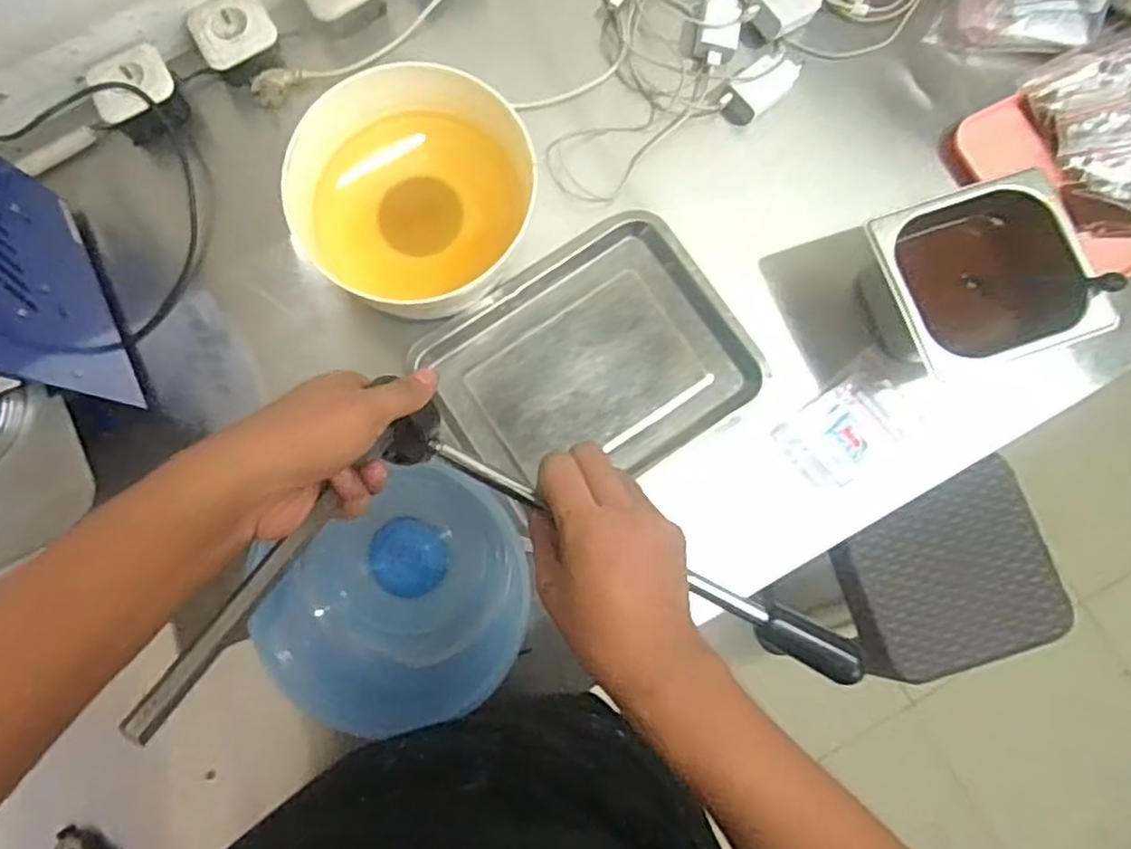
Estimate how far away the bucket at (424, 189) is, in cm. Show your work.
Edge pixels: (407, 60), (407, 319)
Physical size: about 25.1 cm
Size in the image = 319 - 60 = 259 px
Focal length: about 720 px
Depth = focal length * physical size / size in the image = 720 * 25.1 / 259 = 69.8 cm
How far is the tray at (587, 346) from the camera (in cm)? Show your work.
Edge pixels: (450, 443), (704, 274)
Physical size: about 31.1 cm
Size in the image = sqrt((704 - 450)^2 + (443 - 274)^2) = 305 px
Depth = focal length * physical size / size in the image = 720 * 31.1 / 305 = 73.4 cm
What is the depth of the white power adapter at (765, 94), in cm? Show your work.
Edge pixels: (724, 119), (799, 63)
Physical size: about 10.1 cm
Size in the image = sqrt((799 - 724)^2 + (119 - 63)^2) = 94 px
Depth = focal length * physical size / size in the image = 720 * 10.1 / 94 = 77.4 cm
